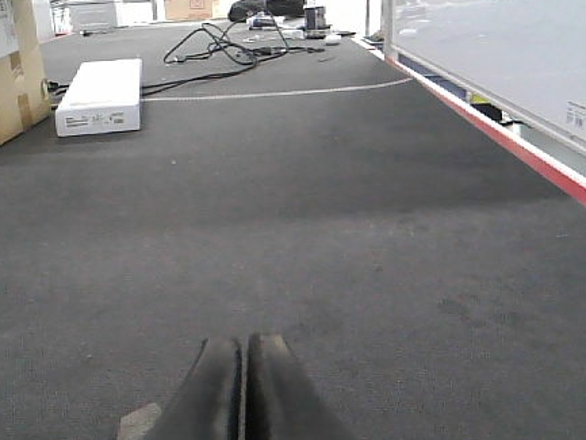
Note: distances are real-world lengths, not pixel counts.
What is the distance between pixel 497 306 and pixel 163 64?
1.527m

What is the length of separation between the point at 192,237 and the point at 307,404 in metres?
0.586

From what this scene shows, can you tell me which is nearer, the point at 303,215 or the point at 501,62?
the point at 303,215

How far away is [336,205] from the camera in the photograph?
2.444ft

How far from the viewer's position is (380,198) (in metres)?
0.762

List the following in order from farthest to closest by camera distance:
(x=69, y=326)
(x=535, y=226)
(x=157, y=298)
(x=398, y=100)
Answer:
(x=398, y=100) > (x=535, y=226) > (x=157, y=298) > (x=69, y=326)

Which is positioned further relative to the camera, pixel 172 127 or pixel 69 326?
pixel 172 127

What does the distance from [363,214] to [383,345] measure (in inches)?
10.07

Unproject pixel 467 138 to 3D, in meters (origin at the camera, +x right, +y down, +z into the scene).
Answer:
(0.244, -0.114, 0.966)

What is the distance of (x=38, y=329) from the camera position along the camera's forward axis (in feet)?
1.688

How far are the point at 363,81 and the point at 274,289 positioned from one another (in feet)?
3.105

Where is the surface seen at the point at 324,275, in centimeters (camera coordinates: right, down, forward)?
(2.7, 4.8, 58.3)

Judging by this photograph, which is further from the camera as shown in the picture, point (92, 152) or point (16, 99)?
point (16, 99)

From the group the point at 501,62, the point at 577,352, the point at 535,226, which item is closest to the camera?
the point at 577,352

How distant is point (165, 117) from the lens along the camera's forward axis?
1219mm

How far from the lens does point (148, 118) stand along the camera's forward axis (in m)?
1.215

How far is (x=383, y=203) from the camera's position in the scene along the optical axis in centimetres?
74.3

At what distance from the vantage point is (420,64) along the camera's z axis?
58.72 inches

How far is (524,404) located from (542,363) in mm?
48

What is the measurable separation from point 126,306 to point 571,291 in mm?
352

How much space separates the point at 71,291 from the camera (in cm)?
57.3

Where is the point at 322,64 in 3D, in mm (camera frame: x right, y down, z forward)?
(75, -392, 1699)

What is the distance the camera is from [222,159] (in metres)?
0.936
